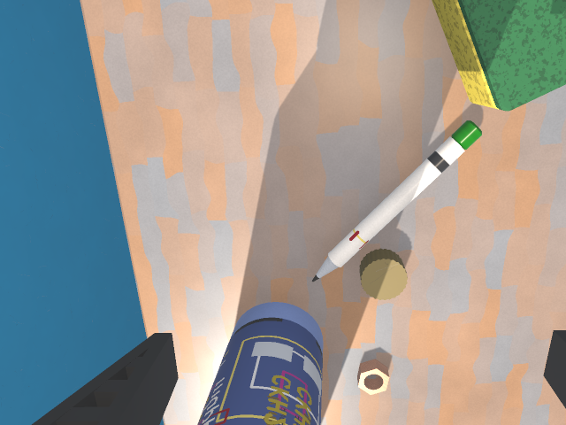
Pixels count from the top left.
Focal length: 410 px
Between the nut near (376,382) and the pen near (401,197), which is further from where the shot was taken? the nut
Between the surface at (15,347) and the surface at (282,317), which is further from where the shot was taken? the surface at (15,347)
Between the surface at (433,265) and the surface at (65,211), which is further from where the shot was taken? the surface at (65,211)
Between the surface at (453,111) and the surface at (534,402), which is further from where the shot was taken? the surface at (534,402)
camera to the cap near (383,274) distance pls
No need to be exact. 20 centimetres
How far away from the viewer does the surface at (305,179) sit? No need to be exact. 20 centimetres
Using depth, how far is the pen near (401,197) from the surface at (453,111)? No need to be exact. 5 centimetres
